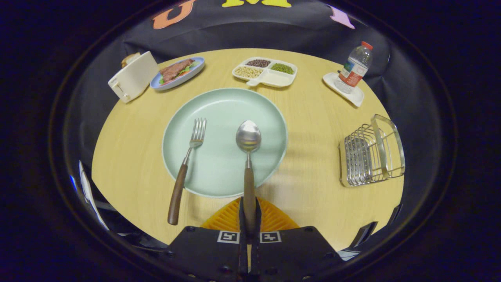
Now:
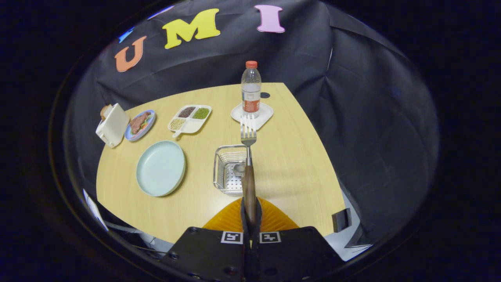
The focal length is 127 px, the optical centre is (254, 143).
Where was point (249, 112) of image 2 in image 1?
[348, 85]
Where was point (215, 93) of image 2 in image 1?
[287, 55]
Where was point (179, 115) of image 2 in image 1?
[248, 64]
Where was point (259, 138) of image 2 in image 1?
[357, 115]
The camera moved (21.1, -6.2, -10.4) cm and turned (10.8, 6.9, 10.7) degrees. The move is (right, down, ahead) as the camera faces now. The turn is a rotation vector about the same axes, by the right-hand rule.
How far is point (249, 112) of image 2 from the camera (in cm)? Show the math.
Same point in image 1: (348, 85)
Lens distortion: too large to triangulate
Estimated depth ≈ 40.5 cm
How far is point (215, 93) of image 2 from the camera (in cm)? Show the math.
Same point in image 1: (287, 55)
Lens distortion: too large to triangulate
Estimated depth ≈ 57.7 cm
